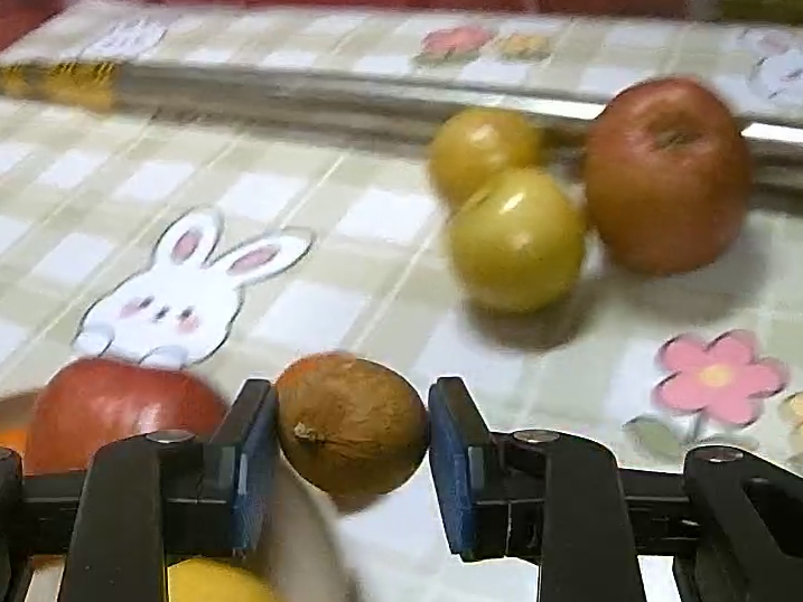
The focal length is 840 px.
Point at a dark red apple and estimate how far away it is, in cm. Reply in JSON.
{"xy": [669, 161], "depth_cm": 25.5}
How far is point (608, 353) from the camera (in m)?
0.26
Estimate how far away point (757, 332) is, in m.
0.25
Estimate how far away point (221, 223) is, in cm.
37.7
